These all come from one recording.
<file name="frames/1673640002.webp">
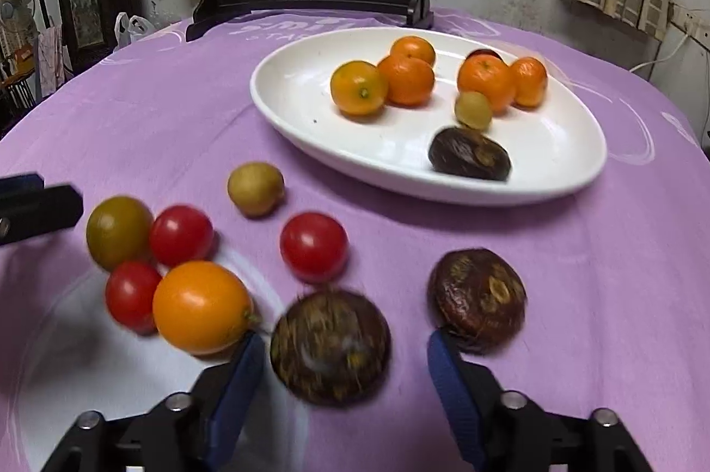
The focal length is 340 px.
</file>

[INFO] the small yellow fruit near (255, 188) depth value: 15.0 centimetres
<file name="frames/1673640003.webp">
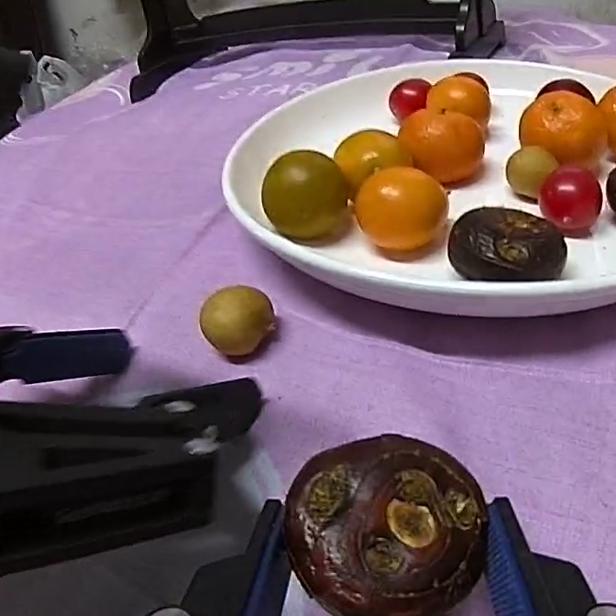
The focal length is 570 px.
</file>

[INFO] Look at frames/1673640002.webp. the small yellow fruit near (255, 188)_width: 2.7 centimetres
